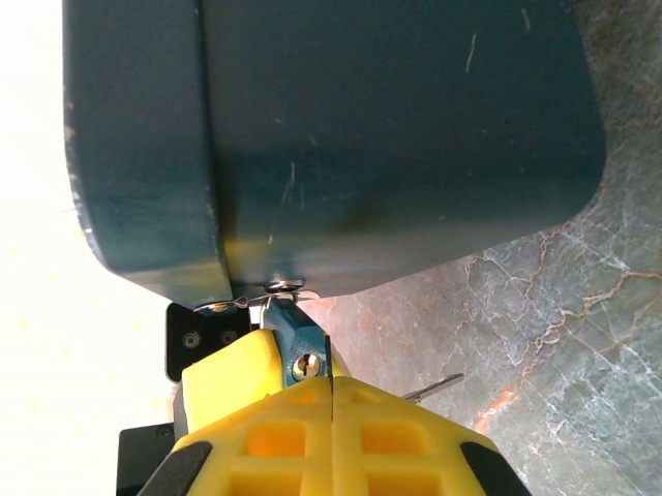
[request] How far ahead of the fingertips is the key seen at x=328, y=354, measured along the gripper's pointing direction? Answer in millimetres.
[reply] 17 mm
